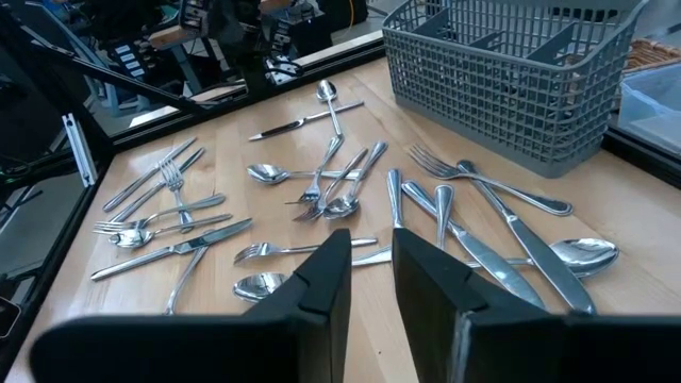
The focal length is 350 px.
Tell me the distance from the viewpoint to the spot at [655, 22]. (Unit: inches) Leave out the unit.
90.5
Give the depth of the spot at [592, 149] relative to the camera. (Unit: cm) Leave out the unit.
38.7
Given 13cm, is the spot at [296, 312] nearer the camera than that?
Yes
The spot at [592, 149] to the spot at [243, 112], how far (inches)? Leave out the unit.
24.3
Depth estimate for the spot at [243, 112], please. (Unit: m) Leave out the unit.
0.741
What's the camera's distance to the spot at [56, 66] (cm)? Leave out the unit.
63.9
